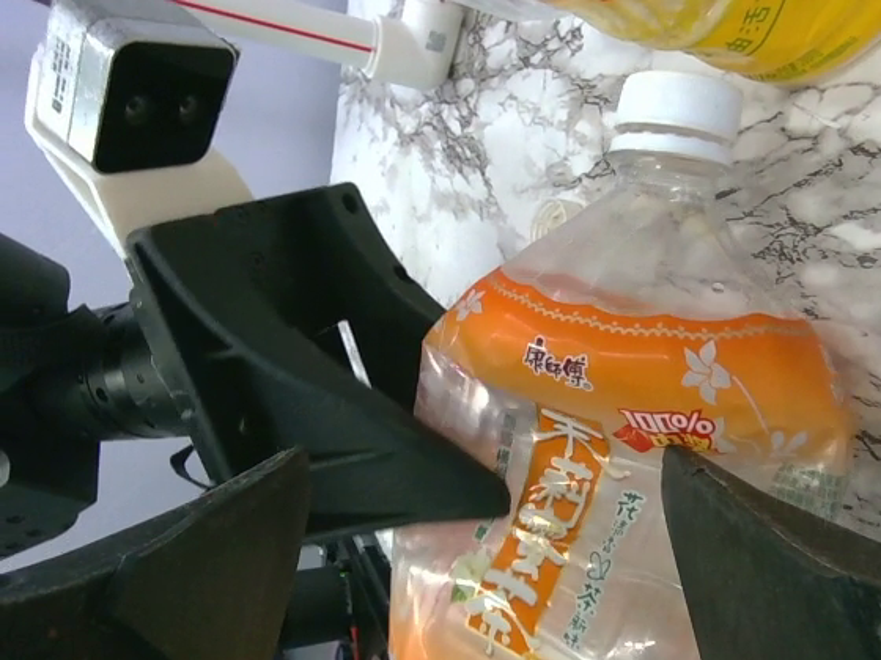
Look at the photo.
Coming at the slender yellow bottle at [766, 40] from the side opposite the gripper: is that from the left or right in the image?
right
Which side of the image centre has room free of the slender yellow bottle at [766, 40], right or left?
left
